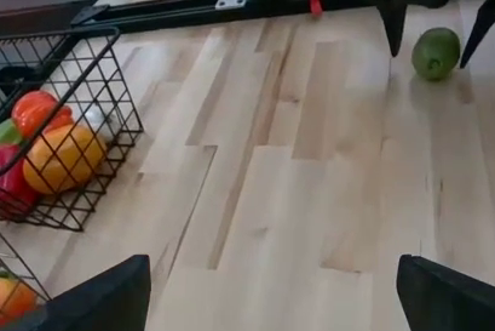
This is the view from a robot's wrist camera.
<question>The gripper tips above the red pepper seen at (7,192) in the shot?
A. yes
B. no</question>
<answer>B. no</answer>
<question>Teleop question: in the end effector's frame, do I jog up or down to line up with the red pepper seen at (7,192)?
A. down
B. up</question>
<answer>A. down</answer>
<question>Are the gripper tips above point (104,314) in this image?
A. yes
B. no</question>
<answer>A. yes</answer>
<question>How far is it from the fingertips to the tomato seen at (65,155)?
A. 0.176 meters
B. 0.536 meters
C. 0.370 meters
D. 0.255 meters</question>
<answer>C. 0.370 meters</answer>
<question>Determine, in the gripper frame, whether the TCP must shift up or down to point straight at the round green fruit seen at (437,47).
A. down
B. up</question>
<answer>B. up</answer>
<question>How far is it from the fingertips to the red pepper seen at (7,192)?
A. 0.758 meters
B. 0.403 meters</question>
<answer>B. 0.403 meters</answer>
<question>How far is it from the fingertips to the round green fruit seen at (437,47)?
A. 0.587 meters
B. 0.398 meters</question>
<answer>B. 0.398 meters</answer>
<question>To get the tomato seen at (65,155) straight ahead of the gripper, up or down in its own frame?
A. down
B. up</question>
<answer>A. down</answer>
